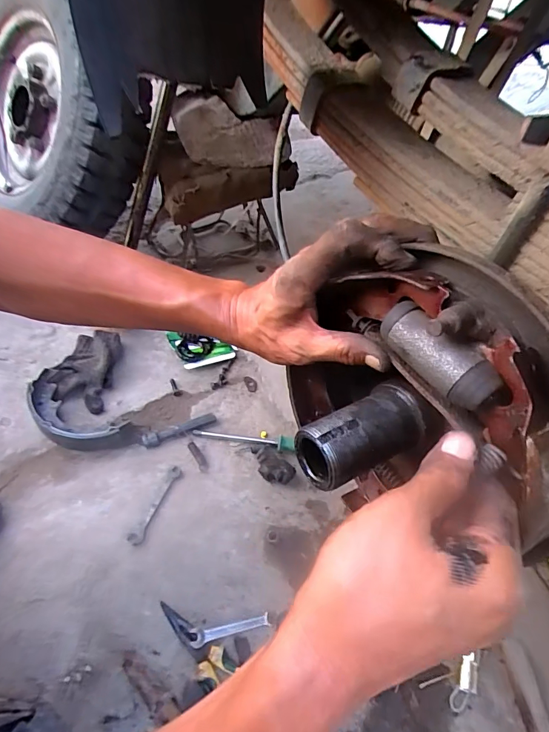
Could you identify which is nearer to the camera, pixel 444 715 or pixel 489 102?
pixel 489 102

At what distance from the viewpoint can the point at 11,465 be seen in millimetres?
665

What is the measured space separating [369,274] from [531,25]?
0.610 meters

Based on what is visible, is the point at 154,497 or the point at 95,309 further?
the point at 154,497

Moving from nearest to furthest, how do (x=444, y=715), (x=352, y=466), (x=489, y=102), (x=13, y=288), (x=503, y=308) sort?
(x=503, y=308)
(x=352, y=466)
(x=489, y=102)
(x=13, y=288)
(x=444, y=715)

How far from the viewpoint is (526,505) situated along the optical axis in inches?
8.08

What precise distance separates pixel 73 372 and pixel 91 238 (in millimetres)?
481

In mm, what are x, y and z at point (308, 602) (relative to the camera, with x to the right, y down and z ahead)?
(15, 105, 182)

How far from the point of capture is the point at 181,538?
626mm

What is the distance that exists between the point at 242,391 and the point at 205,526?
26.3 cm

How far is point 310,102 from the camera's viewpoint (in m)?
0.401

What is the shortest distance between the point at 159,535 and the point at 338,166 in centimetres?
124.2

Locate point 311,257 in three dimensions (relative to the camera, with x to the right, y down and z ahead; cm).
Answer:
(2.4, -7.1, 27.1)

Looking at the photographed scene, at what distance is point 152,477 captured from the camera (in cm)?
68.1

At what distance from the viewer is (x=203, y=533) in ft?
2.081

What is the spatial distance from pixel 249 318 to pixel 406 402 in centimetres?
13.3

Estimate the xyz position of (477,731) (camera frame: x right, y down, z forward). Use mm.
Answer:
(255, 460, 519)

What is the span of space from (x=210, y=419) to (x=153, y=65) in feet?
1.774

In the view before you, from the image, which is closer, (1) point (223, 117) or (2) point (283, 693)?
(2) point (283, 693)

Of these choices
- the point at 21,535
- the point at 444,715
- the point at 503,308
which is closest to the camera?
the point at 503,308

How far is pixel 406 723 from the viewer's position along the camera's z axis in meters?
0.517

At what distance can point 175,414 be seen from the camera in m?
0.764

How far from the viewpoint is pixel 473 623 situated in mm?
171
